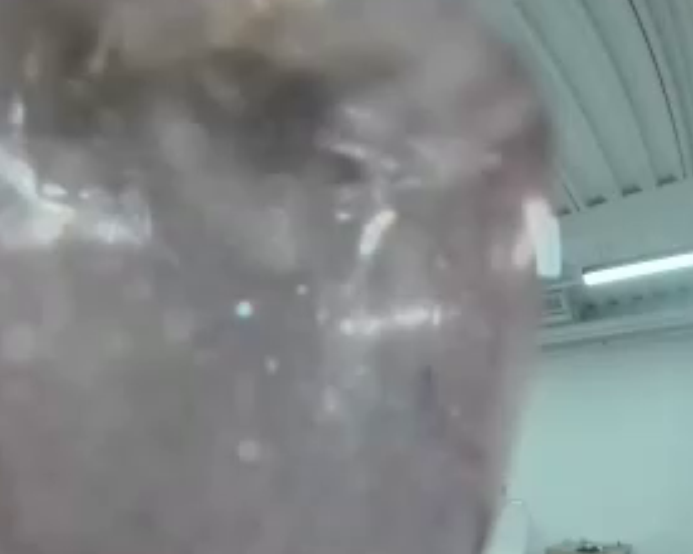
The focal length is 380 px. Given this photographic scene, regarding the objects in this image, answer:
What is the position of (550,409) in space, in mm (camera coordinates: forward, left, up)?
(3600, -2116, -1208)

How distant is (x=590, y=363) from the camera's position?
3506mm

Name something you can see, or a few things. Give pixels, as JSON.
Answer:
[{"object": "bottle", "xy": [187, 341]}]

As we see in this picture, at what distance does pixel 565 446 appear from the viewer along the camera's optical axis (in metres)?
3.32

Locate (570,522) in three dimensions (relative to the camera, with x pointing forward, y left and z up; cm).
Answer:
(293.8, -224.5, -210.6)

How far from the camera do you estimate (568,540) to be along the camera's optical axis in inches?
109.37

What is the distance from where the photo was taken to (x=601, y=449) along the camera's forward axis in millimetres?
3088

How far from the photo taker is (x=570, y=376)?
3599 mm

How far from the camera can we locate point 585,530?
281.1cm

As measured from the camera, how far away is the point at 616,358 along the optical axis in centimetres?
335.7

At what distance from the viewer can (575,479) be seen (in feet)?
10.21
